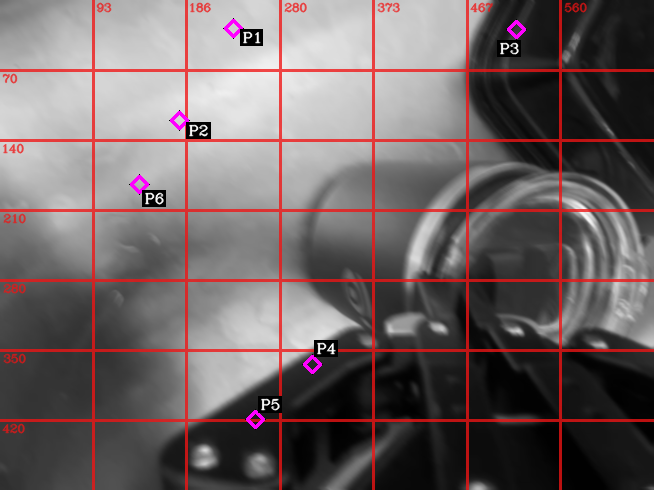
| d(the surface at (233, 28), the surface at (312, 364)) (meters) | 0.177 |
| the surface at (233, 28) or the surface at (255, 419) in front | surface at (255, 419) |
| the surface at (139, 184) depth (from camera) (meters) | 0.226 |
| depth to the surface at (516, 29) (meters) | 0.282 |
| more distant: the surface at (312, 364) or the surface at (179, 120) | surface at (179, 120) |
